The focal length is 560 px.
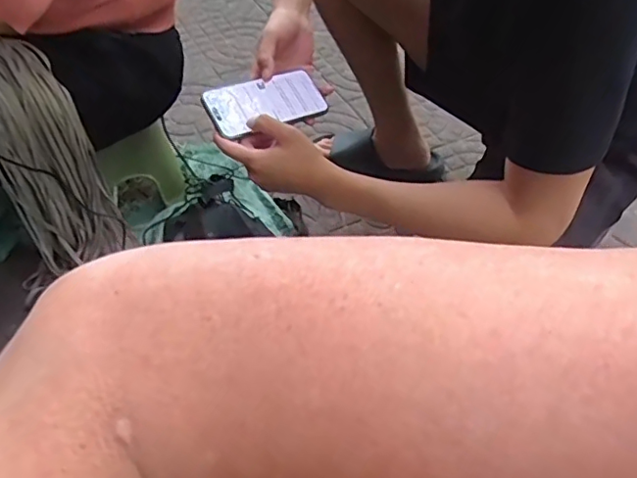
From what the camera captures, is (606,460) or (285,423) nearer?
(606,460)

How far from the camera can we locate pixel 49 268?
2.811 feet

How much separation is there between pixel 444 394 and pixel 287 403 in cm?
3.9

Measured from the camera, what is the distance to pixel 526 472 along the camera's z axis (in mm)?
108

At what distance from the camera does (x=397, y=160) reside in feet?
3.696

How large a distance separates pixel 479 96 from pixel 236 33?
94.8cm

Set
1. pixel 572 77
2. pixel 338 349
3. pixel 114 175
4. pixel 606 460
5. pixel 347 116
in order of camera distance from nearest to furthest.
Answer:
pixel 606 460 < pixel 338 349 < pixel 572 77 < pixel 114 175 < pixel 347 116

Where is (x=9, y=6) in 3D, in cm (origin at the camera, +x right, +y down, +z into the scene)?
(-34.8, -26.2, 62.4)

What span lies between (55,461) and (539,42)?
0.654 meters

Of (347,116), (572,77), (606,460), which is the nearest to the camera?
(606,460)

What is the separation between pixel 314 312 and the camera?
141 millimetres

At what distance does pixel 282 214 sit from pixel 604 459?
98.8 centimetres

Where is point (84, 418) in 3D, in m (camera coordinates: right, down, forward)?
(-0.061, 0.047, 0.145)

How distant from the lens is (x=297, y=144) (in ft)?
2.168

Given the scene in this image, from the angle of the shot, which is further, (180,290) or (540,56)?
(540,56)

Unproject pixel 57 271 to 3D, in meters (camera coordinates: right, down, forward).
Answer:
(-0.409, 0.051, 0.870)

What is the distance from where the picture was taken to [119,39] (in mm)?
938

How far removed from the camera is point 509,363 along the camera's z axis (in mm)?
116

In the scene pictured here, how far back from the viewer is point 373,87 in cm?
101.7

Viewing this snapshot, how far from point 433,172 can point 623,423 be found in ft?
3.499

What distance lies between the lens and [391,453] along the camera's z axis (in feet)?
0.399

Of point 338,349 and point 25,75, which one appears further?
point 25,75

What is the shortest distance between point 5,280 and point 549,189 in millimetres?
770
